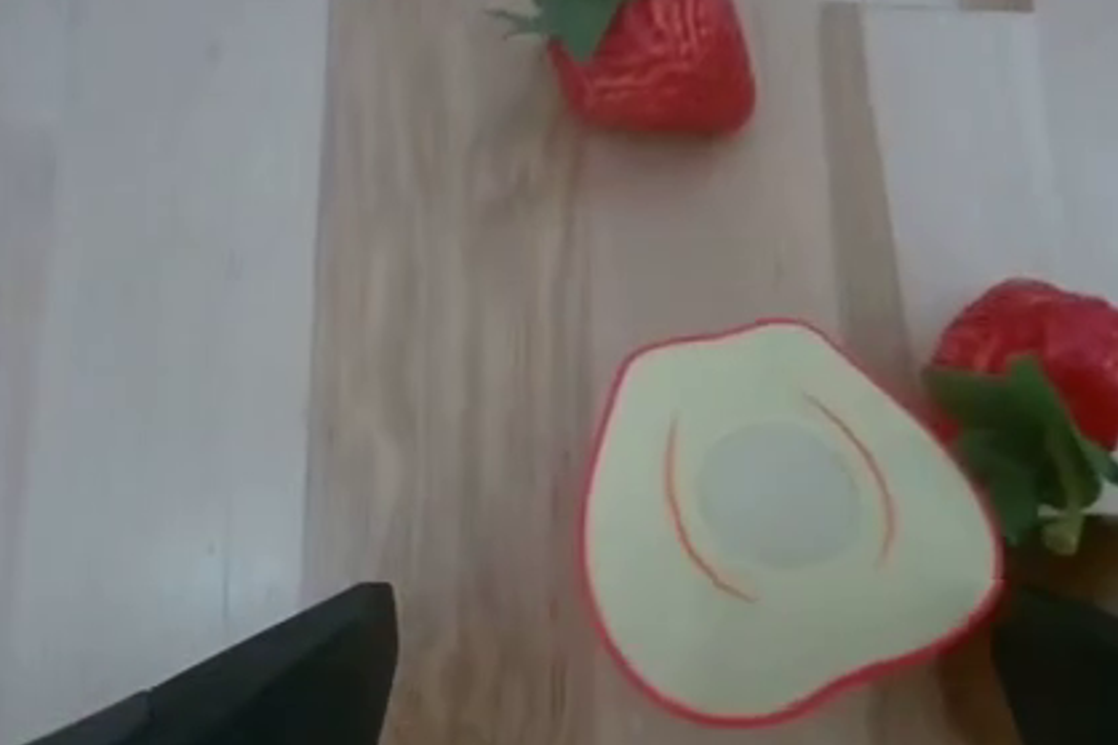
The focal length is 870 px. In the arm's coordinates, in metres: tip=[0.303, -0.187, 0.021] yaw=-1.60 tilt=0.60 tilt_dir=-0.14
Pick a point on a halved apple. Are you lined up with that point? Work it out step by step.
Halved apple: pixel (791, 530)
Spot straight below the gripper: (712, 621)
Offset right in the image: about 0.011 m
Offset up in the image: about 0.012 m
Image right, in the arm's axes = (cos(yaw), sin(yaw)) = (cos(-1.60), sin(-1.60)) = (-0.029, -1.000)
Image up, in the arm's axes = (-sin(yaw), cos(yaw)) = (1.000, -0.029)
Move = offset right * image right + offset up * image up = 0.011 * (-0.029, -1.000) + 0.012 * (1.000, -0.029) = (0.012, -0.011) m
New position = tip + move = (0.303, -0.187) + (0.012, -0.011) = (0.315, -0.198) m
Length of the move = sqrt(0.012^2 + (-0.011)^2) = 0.016 m
Lined up (within 0.02 m)? 0.016 < 0.02, so yes
